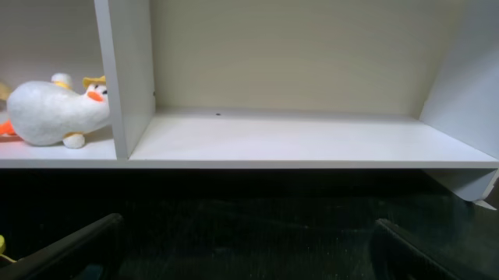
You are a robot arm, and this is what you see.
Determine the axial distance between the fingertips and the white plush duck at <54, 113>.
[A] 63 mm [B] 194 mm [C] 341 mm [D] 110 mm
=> B
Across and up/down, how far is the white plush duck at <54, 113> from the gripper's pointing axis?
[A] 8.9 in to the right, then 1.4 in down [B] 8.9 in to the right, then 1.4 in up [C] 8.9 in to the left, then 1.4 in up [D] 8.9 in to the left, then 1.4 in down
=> D
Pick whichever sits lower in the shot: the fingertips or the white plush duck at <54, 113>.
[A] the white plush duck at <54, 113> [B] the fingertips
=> B
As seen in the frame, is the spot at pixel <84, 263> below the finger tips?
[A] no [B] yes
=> B
